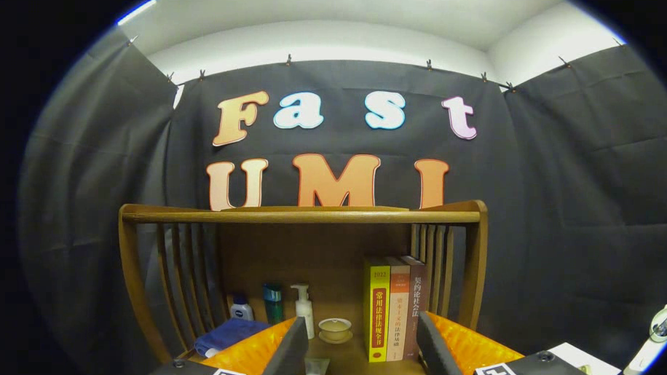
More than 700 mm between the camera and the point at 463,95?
Yep
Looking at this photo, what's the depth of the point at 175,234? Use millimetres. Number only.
429
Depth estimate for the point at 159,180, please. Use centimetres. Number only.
103.2
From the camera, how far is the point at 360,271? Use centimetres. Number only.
57.0
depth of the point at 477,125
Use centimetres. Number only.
131.1
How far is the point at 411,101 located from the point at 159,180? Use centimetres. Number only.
152.9
